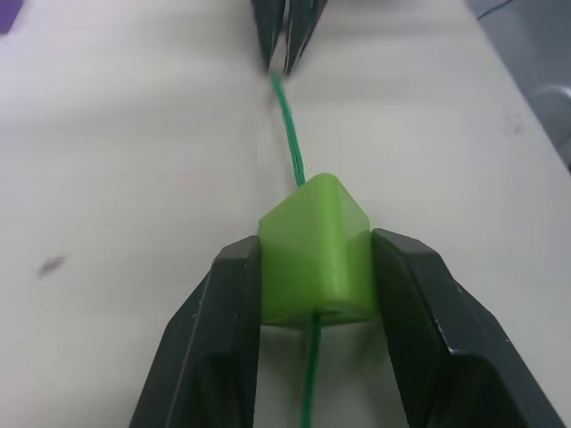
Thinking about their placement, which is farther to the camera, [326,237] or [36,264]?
[36,264]

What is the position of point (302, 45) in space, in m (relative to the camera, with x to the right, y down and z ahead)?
(0.007, -0.063, 0.132)

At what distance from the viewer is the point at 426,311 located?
6.3 centimetres

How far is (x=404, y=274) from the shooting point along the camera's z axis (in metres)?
0.072

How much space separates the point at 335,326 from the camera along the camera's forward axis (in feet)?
0.296

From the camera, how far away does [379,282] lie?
0.084 metres

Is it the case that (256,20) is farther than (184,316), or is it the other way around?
(256,20)

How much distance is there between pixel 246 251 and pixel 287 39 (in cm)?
9.0

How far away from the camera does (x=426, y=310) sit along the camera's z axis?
6.3cm

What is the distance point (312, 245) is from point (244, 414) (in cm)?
3.7

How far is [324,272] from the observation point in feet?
0.242

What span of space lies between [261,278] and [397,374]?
0.125ft

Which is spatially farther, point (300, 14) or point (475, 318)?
point (300, 14)

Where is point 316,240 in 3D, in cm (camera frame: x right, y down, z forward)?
(0.7, 0.7, 8.0)

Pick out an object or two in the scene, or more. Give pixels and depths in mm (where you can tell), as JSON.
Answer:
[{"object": "green lace", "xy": [290, 137]}, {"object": "lime green block", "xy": [315, 251], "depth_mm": 79}]

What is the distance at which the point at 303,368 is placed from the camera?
87mm

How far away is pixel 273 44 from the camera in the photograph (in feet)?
0.428

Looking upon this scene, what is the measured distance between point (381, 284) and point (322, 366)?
1.00 inches
